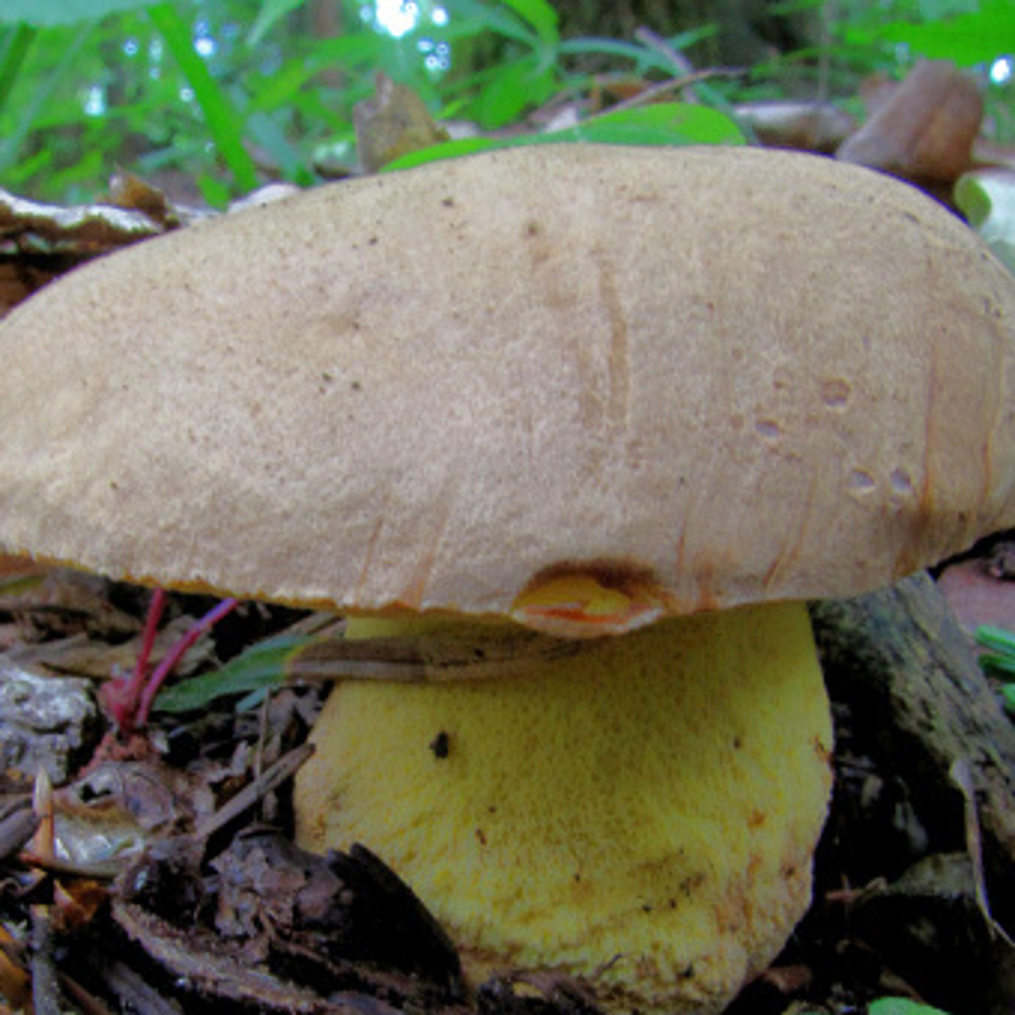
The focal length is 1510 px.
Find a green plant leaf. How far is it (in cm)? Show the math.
Position in the image: (598, 132)
Edge pixels: (386, 165), (732, 120)
Apparent size = sqrt((732 - 386)^2 + (165 - 120)^2) = 349 px
Actual size: about 4.4 cm
Distance = focal length * actual size / apparent size = 1510 * 4.4 / 349 = 19.0 cm
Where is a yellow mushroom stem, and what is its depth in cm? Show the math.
Position in the image: (595, 801)
Edge pixels: (297, 795), (822, 807)
Apparent size = sqrt((822 - 297)^2 + (807 - 795)^2) = 525 px
Actual size: about 4.8 cm
Distance = focal length * actual size / apparent size = 1510 * 4.8 / 525 = 13.8 cm
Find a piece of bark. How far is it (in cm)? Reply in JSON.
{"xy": [965, 759], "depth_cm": 15.1}
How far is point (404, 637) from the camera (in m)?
0.140
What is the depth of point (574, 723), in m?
0.136
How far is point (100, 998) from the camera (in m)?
0.129
